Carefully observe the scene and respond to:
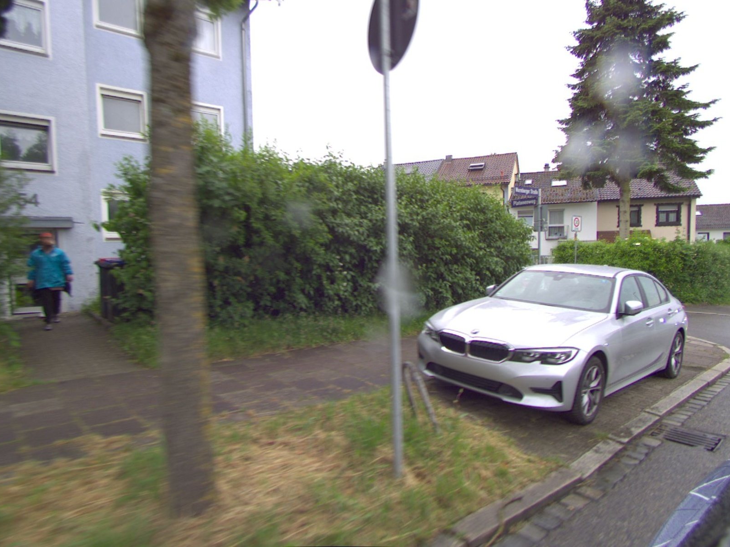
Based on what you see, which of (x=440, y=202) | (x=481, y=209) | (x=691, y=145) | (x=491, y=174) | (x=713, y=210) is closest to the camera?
(x=440, y=202)

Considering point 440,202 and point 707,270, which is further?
point 707,270

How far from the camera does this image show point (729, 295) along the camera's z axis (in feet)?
59.2

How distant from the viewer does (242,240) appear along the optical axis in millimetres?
6468

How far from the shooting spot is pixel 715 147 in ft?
77.6

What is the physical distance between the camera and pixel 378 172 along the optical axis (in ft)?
30.6

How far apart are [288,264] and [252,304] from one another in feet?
3.18

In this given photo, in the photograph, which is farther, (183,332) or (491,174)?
(491,174)

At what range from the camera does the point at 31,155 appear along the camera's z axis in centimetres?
1178

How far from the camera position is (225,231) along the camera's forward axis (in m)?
6.20

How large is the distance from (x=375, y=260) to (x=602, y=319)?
4.59 metres

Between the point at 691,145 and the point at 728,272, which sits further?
the point at 691,145

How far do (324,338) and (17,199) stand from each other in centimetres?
823

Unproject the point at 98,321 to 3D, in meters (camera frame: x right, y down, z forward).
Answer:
(-4.59, 0.80, 7.56)

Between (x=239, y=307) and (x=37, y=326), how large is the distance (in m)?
3.85

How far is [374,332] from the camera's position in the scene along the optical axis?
7905mm

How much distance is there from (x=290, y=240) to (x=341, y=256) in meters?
1.24

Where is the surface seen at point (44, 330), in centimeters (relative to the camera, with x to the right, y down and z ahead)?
(-531, 90, 723)

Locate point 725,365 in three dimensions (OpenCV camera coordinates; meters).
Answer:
(5.36, 1.32, 7.08)

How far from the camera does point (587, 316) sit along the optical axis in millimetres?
4723

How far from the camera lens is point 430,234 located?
33.1 ft

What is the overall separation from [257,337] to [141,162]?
3129mm

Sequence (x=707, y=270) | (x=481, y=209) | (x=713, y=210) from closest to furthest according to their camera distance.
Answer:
1. (x=481, y=209)
2. (x=707, y=270)
3. (x=713, y=210)
